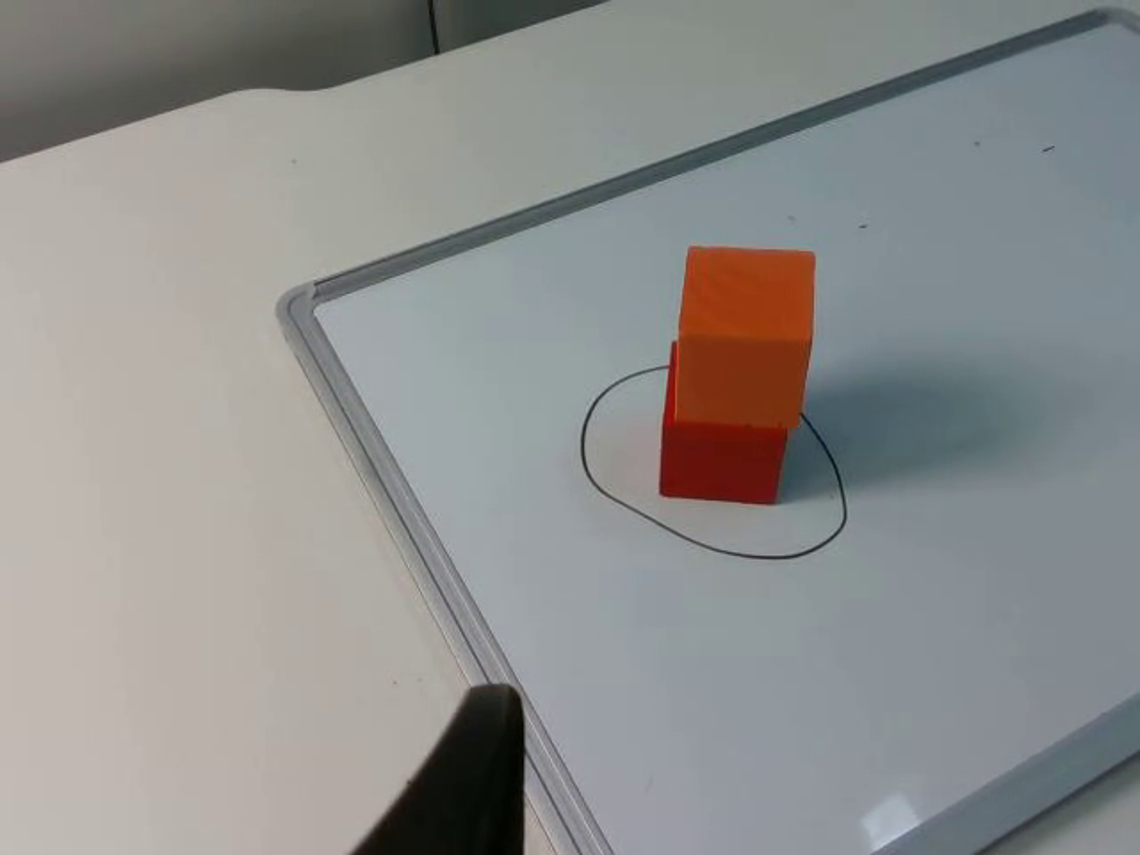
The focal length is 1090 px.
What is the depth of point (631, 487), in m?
0.484
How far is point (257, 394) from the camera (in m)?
0.538
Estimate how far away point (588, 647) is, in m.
0.433
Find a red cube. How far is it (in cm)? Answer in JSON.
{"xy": [709, 462], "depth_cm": 45.6}
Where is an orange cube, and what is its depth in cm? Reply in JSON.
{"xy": [750, 298], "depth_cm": 41.2}
